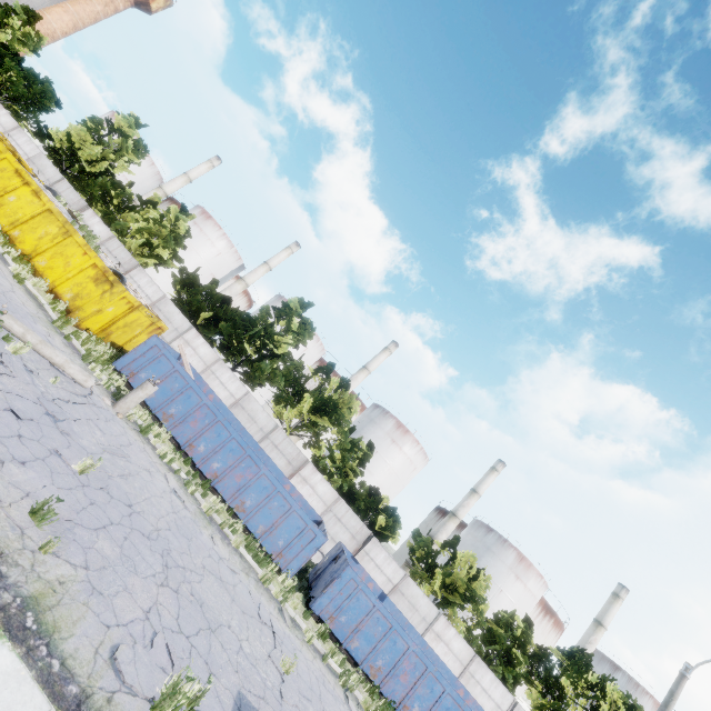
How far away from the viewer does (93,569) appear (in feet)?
19.9

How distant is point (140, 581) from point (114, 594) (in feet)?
2.84

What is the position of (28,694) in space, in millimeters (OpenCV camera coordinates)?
(-3591, 3726, 3902)

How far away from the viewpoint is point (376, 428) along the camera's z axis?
53.7m

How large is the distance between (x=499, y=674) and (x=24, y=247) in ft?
119

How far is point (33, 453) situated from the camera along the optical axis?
6.97 m

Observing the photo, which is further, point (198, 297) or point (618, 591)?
point (618, 591)

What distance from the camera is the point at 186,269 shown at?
2761 cm

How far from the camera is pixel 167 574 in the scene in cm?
779

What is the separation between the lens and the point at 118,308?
1661 cm

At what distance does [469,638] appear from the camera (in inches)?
1034

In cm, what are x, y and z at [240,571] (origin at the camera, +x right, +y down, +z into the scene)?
(-366, 688, 1131)

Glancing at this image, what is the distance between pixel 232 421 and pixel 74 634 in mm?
14919

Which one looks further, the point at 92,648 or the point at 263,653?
the point at 263,653

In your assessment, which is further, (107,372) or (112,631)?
(107,372)

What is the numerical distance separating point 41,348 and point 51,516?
673 centimetres

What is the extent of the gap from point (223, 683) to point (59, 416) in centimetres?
695

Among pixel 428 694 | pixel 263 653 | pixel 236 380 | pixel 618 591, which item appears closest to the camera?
pixel 263 653

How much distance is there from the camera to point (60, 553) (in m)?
5.71

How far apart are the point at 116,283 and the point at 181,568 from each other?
1313 cm

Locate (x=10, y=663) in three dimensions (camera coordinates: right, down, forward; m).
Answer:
(-3.86, 3.45, 3.98)

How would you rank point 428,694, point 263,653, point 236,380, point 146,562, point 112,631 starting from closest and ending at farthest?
point 112,631
point 146,562
point 263,653
point 428,694
point 236,380

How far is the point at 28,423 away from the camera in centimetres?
754
